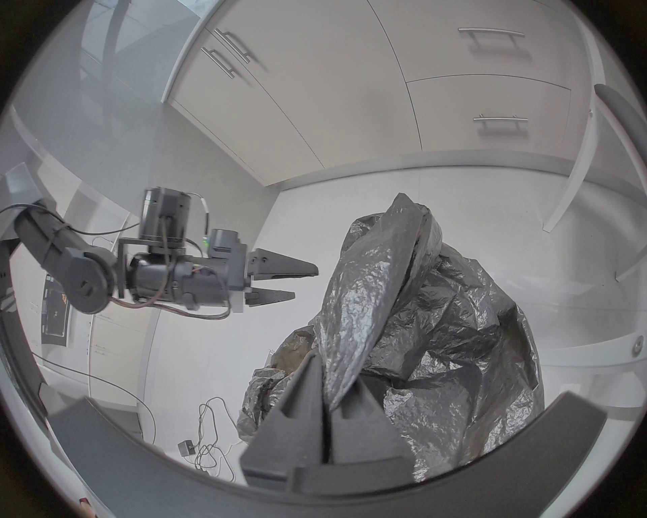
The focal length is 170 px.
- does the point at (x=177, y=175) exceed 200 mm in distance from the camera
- Yes.
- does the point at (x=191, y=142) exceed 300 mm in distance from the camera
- Yes.
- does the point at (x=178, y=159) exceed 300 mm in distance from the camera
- Yes.
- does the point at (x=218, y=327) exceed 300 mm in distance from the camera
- Yes.
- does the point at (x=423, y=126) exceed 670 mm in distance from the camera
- No.
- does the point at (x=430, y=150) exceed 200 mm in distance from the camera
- Yes.
